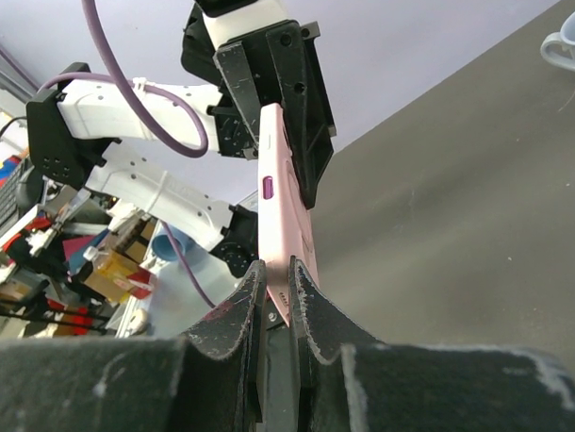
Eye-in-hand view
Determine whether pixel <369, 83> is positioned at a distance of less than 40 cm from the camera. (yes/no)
no

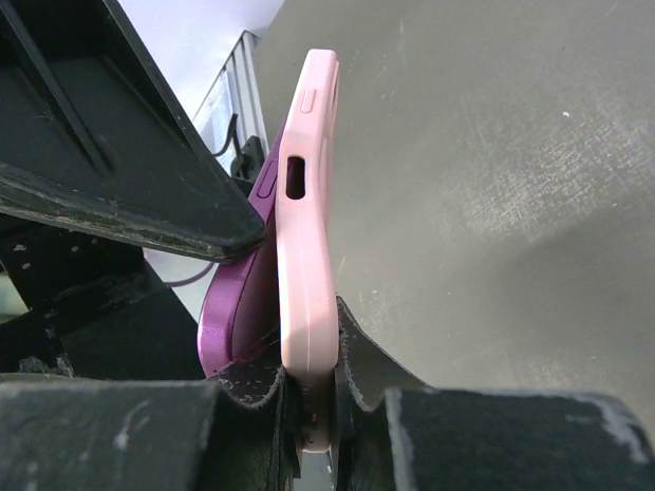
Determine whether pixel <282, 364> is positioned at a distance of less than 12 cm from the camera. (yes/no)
yes

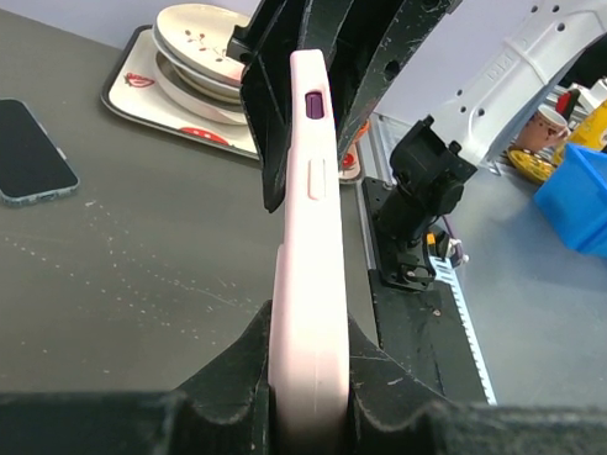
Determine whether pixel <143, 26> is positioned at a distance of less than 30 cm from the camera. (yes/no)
no

